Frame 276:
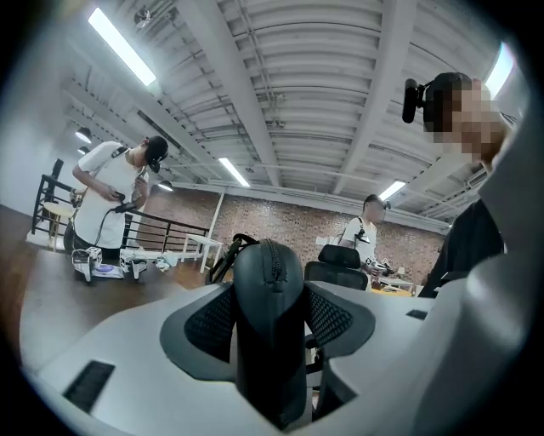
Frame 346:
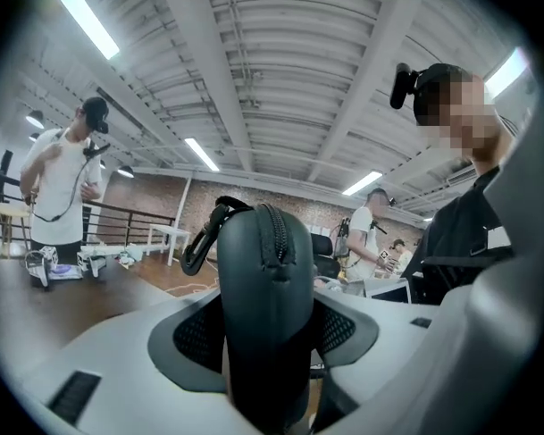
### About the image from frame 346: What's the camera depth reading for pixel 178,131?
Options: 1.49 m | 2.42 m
2.42 m

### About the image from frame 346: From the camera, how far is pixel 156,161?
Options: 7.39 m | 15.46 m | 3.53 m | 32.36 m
3.53 m

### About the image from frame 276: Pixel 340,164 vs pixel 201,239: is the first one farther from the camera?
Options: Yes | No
No

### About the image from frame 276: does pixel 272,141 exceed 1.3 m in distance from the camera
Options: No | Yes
Yes

